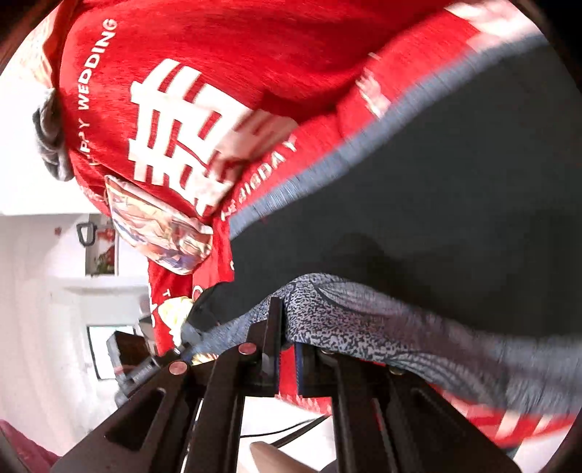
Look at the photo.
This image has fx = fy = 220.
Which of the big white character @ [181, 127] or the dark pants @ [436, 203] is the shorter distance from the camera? The dark pants, I think.
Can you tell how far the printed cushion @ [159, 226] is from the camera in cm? Roughly 53.7 centimeters.
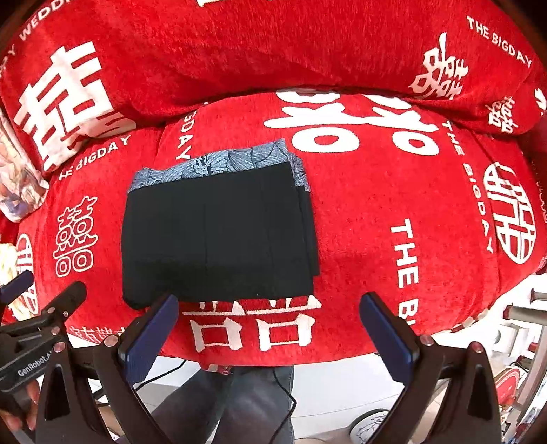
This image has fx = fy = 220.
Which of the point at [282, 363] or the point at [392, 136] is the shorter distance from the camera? The point at [282, 363], I think.
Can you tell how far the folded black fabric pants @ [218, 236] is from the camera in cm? Roughly 25.4 centimeters.
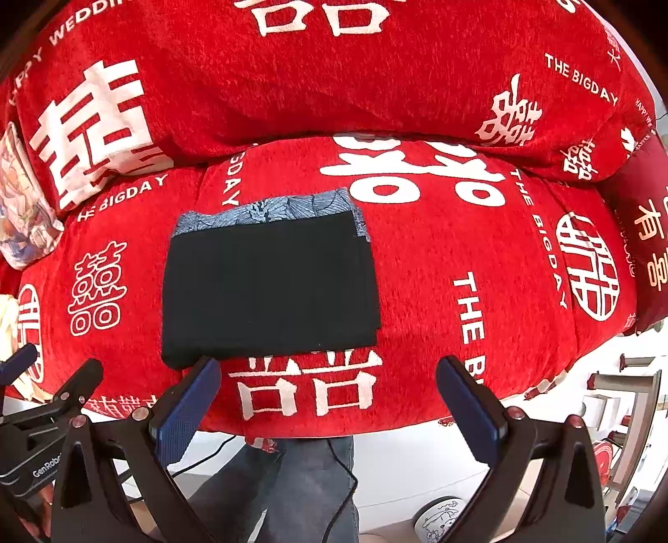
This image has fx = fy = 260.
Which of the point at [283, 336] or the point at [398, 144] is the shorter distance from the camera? The point at [283, 336], I think.
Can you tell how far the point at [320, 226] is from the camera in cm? Roughly 30.5 centimeters.
